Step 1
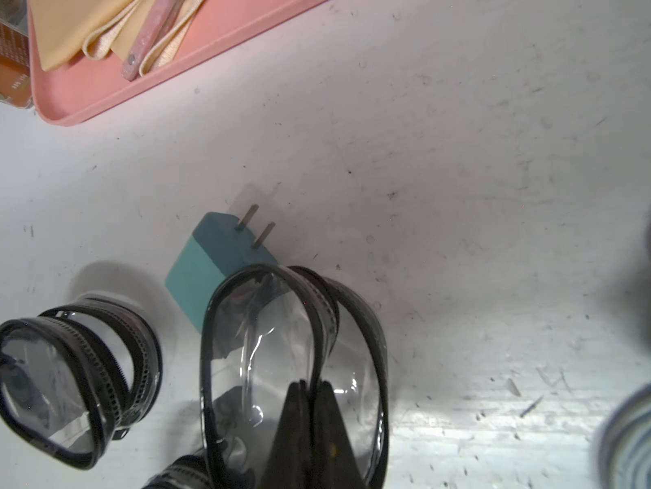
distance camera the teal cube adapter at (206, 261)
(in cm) approx. 12.8 cm
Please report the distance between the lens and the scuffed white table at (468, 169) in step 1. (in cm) approx. 12.1 cm
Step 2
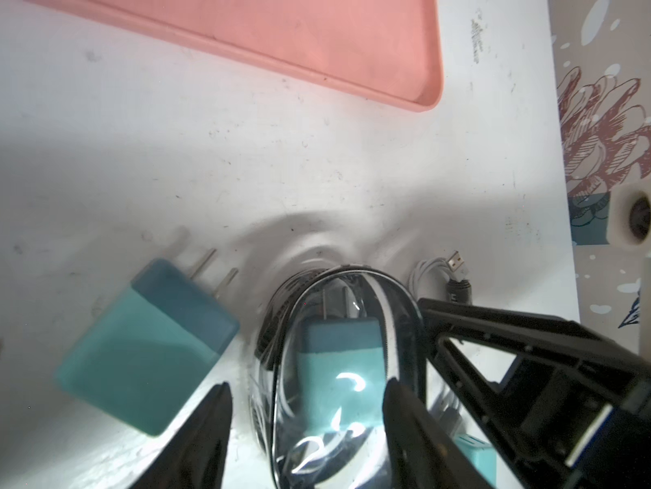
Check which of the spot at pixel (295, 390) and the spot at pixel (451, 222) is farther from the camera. the spot at pixel (451, 222)
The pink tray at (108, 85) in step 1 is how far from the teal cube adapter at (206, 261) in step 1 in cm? approx. 15.6 cm
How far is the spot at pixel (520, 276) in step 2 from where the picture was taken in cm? approx. 35.7 cm
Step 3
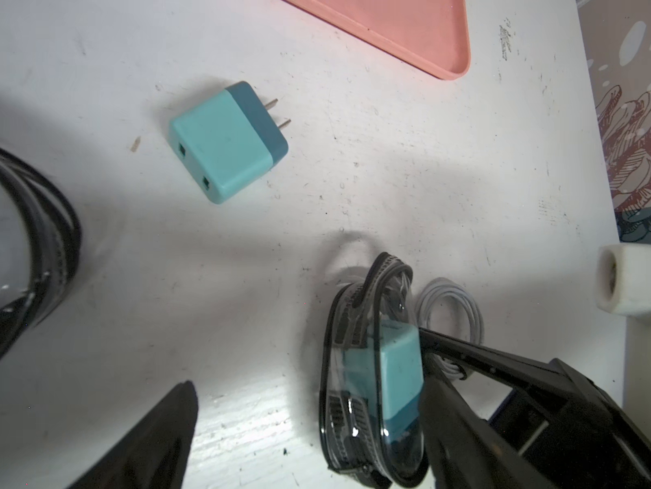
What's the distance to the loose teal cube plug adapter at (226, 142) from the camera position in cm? approx. 12.6 cm
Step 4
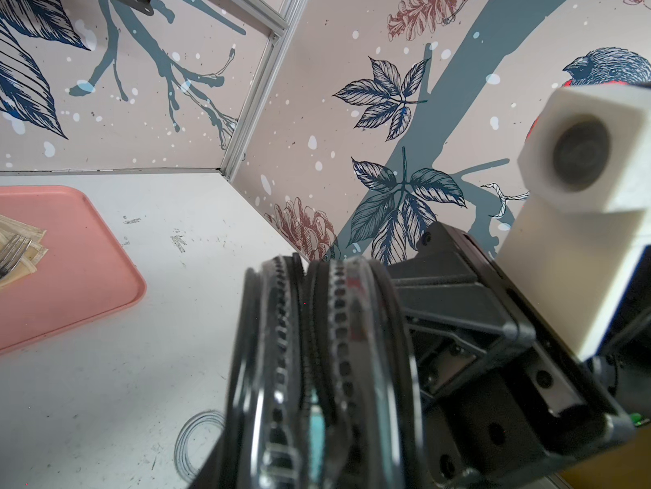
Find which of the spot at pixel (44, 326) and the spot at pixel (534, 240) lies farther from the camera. the spot at pixel (44, 326)
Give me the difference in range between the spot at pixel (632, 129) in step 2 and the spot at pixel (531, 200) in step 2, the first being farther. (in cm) approx. 9.1 cm
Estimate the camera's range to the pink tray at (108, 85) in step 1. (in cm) approx. 18.0 cm
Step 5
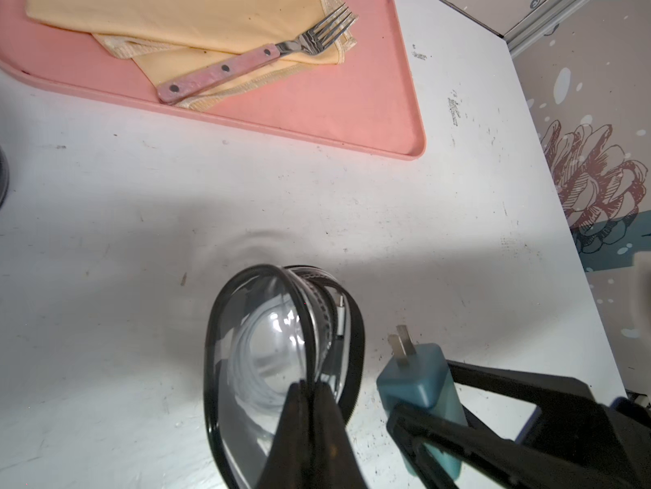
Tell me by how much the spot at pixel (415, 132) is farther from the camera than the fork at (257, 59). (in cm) approx. 11.8 cm
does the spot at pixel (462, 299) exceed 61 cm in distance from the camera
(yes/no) no
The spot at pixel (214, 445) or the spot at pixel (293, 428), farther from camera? the spot at pixel (214, 445)
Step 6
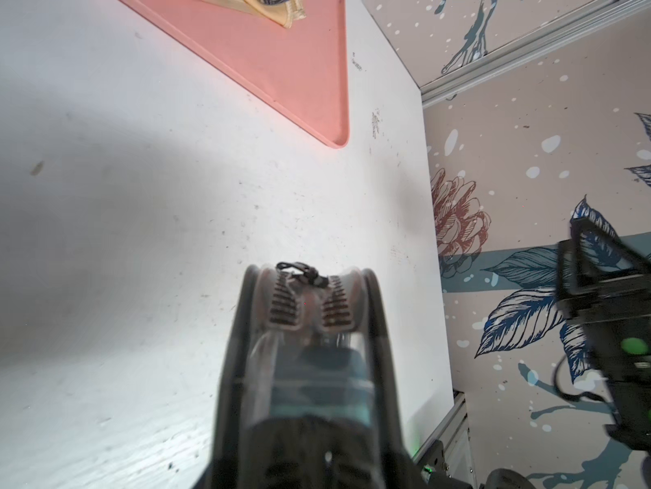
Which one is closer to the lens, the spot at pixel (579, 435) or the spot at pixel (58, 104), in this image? the spot at pixel (58, 104)
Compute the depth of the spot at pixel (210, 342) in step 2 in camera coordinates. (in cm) approx. 10.1 cm
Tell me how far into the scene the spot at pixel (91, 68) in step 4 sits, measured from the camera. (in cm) approx. 46.9 cm
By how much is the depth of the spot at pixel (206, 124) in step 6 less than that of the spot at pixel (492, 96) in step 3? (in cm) 11.5 cm
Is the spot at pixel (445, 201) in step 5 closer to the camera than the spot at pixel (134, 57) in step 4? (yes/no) yes
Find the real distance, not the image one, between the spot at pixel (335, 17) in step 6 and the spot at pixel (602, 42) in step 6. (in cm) approx. 58.4 cm
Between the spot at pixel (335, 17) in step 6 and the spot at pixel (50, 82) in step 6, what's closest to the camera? the spot at pixel (50, 82) in step 6
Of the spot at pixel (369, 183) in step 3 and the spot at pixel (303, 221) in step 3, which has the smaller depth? the spot at pixel (303, 221) in step 3
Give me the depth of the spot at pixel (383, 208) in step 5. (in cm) approx. 29.5 cm
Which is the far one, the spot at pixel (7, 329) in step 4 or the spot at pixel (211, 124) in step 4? the spot at pixel (211, 124) in step 4
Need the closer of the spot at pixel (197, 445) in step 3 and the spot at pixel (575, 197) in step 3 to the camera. the spot at pixel (197, 445) in step 3
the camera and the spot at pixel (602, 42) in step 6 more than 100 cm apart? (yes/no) no
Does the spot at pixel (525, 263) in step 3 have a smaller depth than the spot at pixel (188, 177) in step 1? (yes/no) no
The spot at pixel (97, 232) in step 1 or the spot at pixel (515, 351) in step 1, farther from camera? the spot at pixel (97, 232) in step 1
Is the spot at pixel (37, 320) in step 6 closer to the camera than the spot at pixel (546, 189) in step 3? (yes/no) yes
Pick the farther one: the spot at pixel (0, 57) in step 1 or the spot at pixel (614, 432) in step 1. the spot at pixel (0, 57) in step 1
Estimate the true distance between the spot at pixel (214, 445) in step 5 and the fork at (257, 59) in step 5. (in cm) approx. 25.8 cm
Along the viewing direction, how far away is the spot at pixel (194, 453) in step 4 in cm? approx. 32.0 cm
